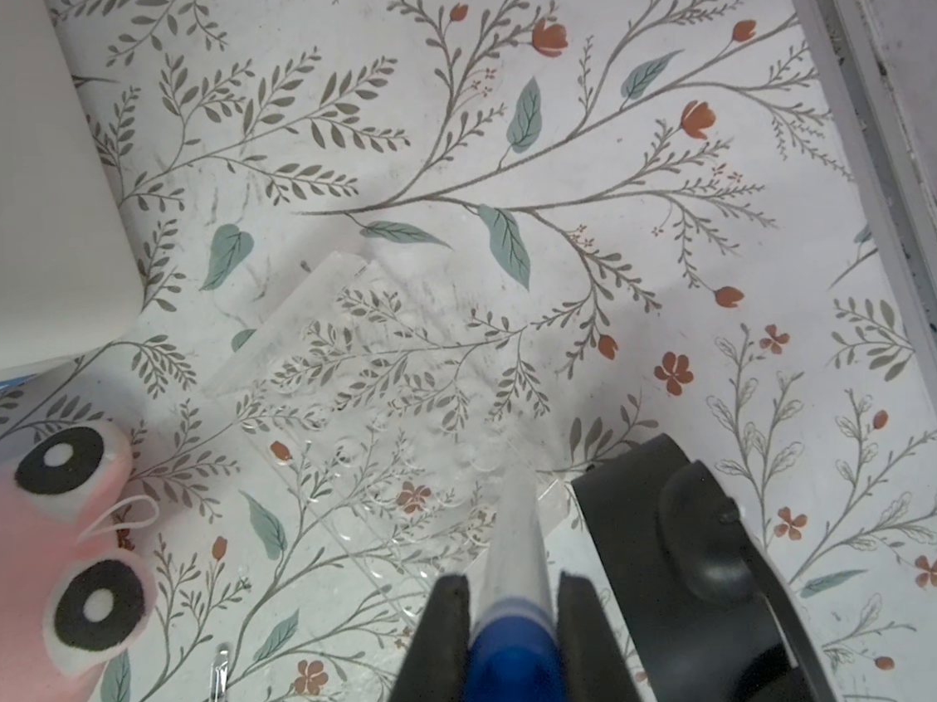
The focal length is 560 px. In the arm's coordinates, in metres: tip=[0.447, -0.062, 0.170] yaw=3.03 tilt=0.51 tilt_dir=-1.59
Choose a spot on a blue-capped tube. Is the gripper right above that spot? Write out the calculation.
Blue-capped tube: pixel (512, 670)
Going straight down, the gripper lands at: (509, 610)
Gap right in the image ≈ 0.001 m
Gap up in the image ≈ 0.002 m
Image right, in the arm's axes = (cos(yaw), sin(yaw)) = (cos(3.03), sin(3.03)) = (-0.994, 0.111)
Image up, in the arm's axes = (-sin(yaw), cos(yaw)) = (-0.111, -0.994)
Move = gap right × image right + gap up × image up = 0.001 × (-0.994, 0.111) + 0.002 × (-0.111, -0.994) = (-0.001, -0.002) m
Goal = tip + move = (0.447, -0.062) + (-0.001, -0.002) = (0.446, -0.064) m
Length of the move = √((-0.001)² + (-0.002)²) = 0.002 m
Lined up (within 0.02 m)? 0.002 < 0.02, so yes
